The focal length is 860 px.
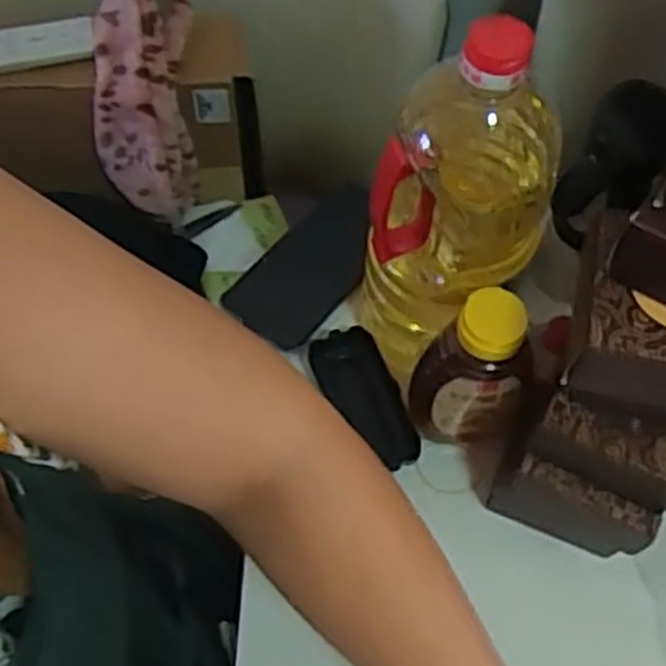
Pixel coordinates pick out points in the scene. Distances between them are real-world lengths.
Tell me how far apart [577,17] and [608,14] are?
0.029 metres

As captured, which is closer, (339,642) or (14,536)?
(14,536)

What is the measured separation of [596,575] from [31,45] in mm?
611

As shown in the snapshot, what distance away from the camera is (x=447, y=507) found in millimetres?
611

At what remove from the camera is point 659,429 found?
0.489 metres

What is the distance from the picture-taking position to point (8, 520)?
11.65 inches

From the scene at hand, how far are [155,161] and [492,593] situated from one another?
443 millimetres

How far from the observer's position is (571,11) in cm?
83.4

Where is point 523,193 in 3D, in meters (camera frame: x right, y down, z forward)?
(0.115, -0.085, 0.521)

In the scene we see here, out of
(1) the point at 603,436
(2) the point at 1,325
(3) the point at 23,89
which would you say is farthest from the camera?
(3) the point at 23,89

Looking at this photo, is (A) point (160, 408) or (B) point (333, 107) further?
(B) point (333, 107)

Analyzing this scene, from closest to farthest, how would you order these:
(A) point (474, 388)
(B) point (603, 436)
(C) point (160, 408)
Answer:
(C) point (160, 408)
(B) point (603, 436)
(A) point (474, 388)

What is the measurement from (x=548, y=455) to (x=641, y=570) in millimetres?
128

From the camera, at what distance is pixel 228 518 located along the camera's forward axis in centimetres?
40.9

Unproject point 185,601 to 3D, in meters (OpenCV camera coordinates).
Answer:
(-0.093, 0.169, 0.546)

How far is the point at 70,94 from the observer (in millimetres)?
724

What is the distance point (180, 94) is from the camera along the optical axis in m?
0.733

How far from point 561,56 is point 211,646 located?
0.661 m

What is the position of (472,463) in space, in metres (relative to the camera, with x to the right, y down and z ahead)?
(0.099, 0.093, 0.623)

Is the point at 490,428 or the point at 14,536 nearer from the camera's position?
the point at 14,536

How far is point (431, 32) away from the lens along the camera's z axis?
30.58 inches

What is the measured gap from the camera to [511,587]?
0.594 metres

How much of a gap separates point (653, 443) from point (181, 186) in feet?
1.525
